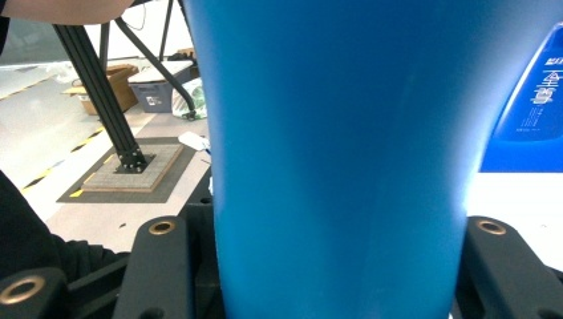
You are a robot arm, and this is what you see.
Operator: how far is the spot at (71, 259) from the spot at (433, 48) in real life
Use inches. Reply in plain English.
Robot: Between the spot at (433, 48) and the spot at (71, 259), the distance is 16.7 inches.
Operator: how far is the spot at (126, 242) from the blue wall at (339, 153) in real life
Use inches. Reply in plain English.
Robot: Between the blue wall at (339, 153) and the spot at (126, 242), the distance is 55.0 inches.
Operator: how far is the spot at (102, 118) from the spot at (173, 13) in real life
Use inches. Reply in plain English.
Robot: Between the spot at (173, 13) and the spot at (102, 118), the distance is 81.2 inches.
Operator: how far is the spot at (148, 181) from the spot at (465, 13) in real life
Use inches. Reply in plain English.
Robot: Between the spot at (465, 13) and the spot at (148, 181), the distance is 66.1 inches.
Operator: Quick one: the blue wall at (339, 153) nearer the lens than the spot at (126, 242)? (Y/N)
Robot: Y
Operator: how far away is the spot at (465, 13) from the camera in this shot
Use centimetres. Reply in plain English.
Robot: From where the picture was taken, the spot at (465, 13) is about 3.6 centimetres away.
